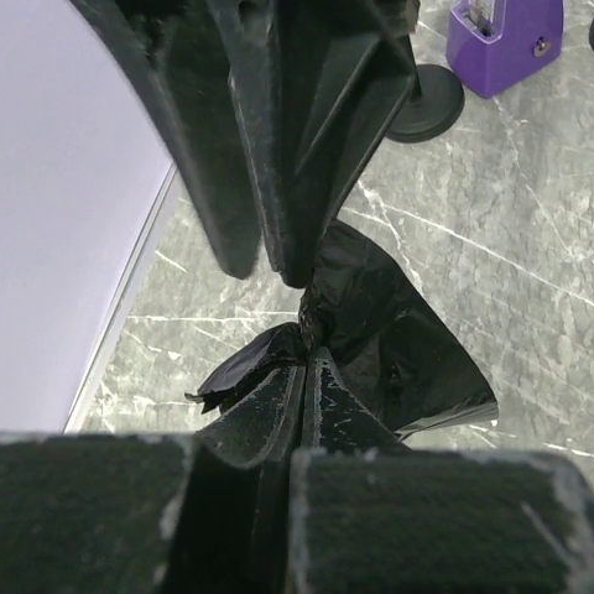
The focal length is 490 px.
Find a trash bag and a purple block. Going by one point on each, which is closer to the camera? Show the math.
Trash bag: at (397, 355), depth: about 17.2 cm
Purple block: at (494, 61), depth: about 51.8 cm
Compare the depths: 17.2 < 51.8
Closer to the camera: trash bag
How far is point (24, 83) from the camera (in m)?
0.500
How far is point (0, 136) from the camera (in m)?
0.488
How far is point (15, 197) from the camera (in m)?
0.513
